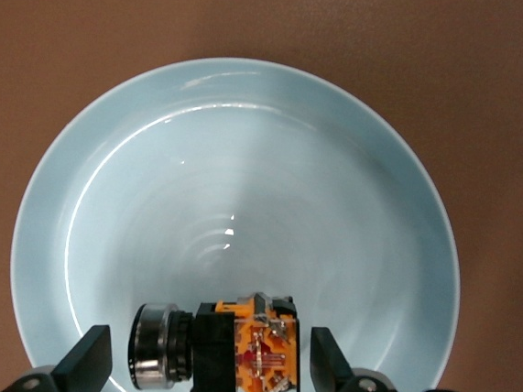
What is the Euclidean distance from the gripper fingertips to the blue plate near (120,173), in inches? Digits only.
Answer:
3.5
